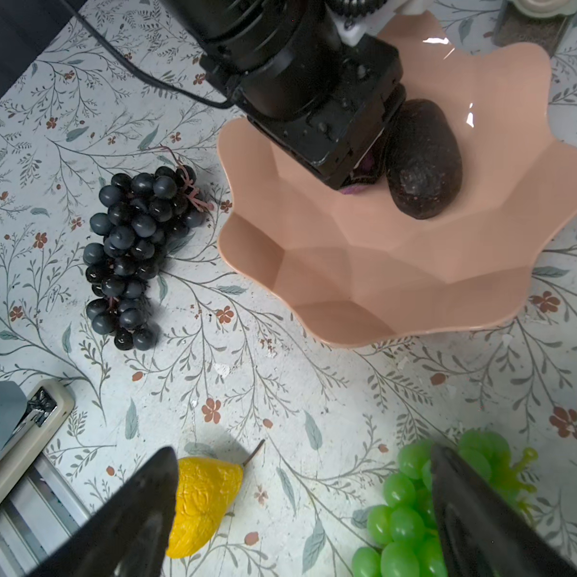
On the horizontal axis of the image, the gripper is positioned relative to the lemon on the right.
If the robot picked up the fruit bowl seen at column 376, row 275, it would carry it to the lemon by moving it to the left in the frame.
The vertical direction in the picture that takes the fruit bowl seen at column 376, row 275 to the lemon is down.
